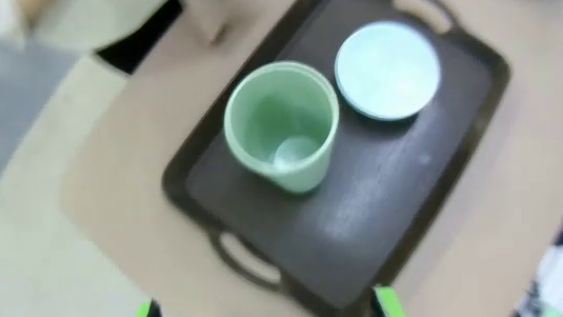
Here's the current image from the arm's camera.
Need depth of the green cup near (282, 126) from the camera. (in cm) Digits only.
Answer:
40
i wonder if the green cup near (282, 126) is wider than 5 centimetres
Answer:
Yes
